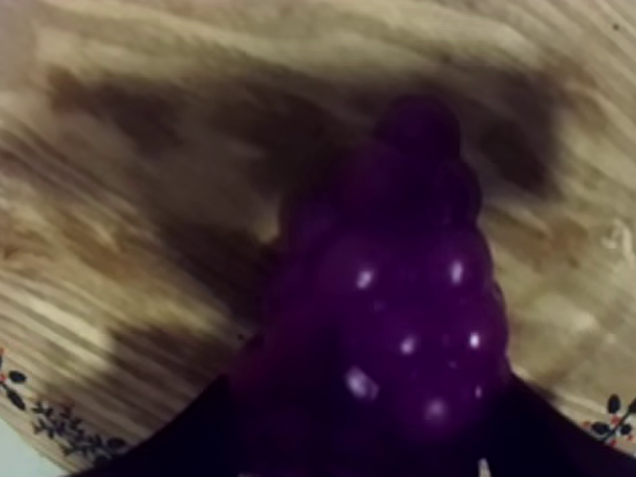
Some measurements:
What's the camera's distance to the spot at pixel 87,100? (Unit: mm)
about 134 mm
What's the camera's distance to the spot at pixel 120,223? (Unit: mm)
about 147 mm
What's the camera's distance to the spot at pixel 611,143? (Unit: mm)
about 127 mm
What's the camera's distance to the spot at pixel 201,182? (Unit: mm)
about 141 mm
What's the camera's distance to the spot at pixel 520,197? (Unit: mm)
about 136 mm
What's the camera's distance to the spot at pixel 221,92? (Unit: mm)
about 131 mm
